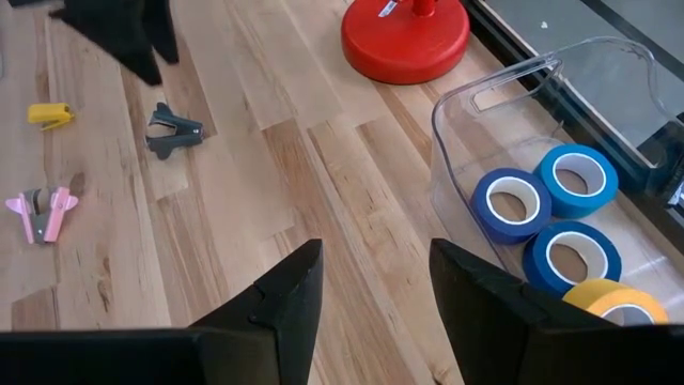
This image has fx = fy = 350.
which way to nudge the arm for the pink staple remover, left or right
left

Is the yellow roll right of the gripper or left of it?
right

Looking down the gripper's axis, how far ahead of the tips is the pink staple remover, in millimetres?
199 millimetres

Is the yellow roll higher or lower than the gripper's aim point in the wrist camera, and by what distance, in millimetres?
86 millimetres down

